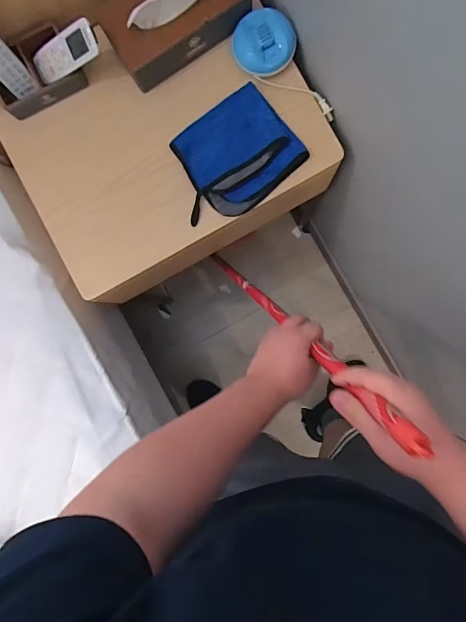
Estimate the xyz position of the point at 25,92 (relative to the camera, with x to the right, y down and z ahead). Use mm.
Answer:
(-386, -405, 733)

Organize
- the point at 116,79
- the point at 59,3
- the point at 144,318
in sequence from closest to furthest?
1. the point at 59,3
2. the point at 116,79
3. the point at 144,318

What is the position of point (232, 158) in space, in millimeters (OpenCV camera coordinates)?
(-1, -276, 713)

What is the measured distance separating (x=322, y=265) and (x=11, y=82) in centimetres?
96.7

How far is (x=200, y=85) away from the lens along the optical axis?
723 millimetres

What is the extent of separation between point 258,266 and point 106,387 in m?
0.673

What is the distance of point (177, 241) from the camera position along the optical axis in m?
0.736

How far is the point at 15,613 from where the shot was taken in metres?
0.220

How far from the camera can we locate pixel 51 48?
2.238ft

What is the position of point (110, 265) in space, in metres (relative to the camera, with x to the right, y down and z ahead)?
(-0.234, -0.088, 0.752)

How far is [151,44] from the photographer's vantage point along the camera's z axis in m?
0.692

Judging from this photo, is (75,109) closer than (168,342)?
Yes

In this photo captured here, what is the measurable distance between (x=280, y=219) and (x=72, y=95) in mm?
722

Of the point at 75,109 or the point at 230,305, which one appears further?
the point at 230,305

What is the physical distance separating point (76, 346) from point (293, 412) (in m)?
0.803

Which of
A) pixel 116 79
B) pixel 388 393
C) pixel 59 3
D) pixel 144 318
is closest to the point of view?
pixel 388 393

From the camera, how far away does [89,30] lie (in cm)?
64.3

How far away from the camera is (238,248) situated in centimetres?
127.1

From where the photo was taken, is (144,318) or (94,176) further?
(144,318)

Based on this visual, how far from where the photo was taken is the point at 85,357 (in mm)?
813

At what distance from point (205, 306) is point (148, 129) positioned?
0.716m

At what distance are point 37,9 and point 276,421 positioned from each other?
3.962ft

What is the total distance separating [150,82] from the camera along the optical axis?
726 mm
